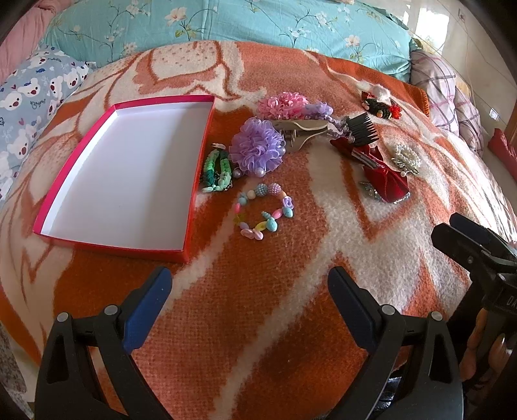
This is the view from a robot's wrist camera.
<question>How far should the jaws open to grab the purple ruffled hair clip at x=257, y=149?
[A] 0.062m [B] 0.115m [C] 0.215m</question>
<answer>[A] 0.062m</answer>
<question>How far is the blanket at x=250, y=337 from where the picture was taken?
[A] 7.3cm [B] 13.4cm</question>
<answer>[B] 13.4cm</answer>
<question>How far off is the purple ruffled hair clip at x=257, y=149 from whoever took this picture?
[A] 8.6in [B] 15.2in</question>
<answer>[A] 8.6in</answer>
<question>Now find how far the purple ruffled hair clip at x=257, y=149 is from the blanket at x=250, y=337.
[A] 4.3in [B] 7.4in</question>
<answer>[B] 7.4in</answer>
